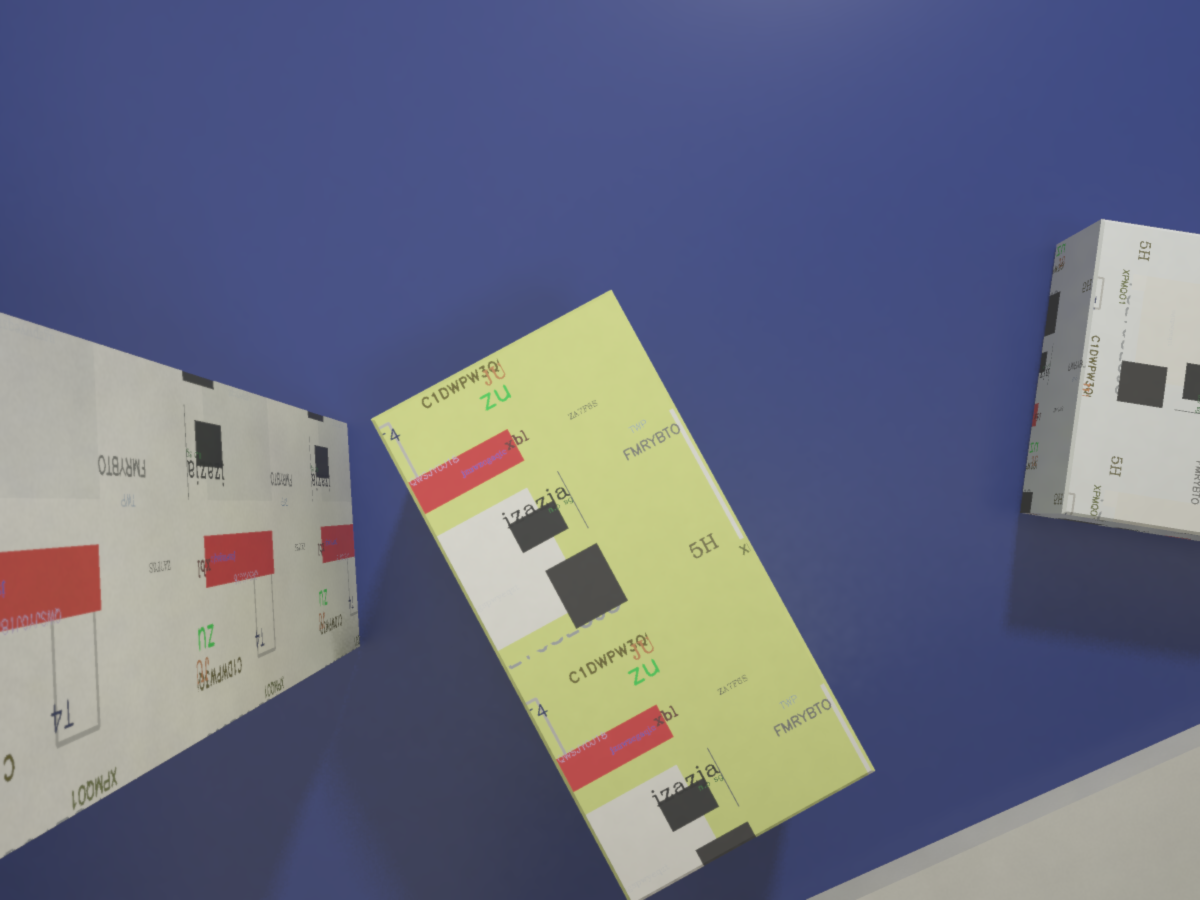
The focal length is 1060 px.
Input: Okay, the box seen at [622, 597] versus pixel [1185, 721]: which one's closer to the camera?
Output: box seen at [622, 597]
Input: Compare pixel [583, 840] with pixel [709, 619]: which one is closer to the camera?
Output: pixel [709, 619]
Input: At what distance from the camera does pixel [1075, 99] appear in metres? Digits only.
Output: 0.324
